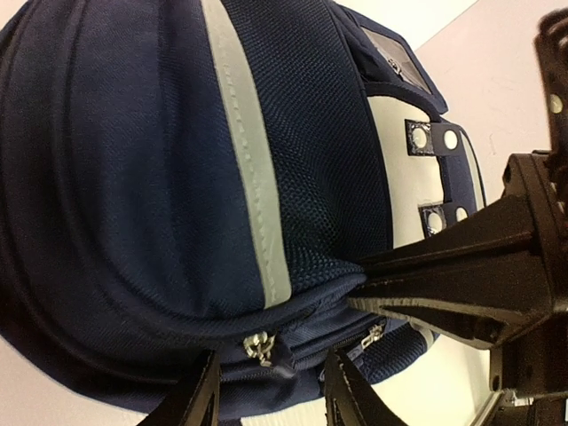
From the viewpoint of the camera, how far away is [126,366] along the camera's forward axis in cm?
9.3

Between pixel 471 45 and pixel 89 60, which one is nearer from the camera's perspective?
pixel 89 60

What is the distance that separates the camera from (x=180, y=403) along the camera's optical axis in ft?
0.197

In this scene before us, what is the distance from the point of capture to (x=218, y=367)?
89 mm

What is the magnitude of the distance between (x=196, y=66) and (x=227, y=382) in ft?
0.403

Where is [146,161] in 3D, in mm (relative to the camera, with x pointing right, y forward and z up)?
(-41, 89, 15)

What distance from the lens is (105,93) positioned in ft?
0.275

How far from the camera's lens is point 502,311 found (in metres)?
0.075

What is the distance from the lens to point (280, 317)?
94mm

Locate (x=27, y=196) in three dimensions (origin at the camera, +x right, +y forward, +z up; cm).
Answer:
(-8.1, 7.5, 0.4)

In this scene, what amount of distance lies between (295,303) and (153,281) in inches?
1.85

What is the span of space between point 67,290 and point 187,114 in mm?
72

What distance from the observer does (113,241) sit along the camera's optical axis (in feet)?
0.267

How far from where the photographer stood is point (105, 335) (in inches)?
3.44

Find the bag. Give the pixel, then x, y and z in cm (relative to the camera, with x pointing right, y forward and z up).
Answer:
(134, 177), at (-4.4, 8.7, 0.9)

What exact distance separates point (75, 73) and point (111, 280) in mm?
70

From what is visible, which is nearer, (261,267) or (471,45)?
(261,267)
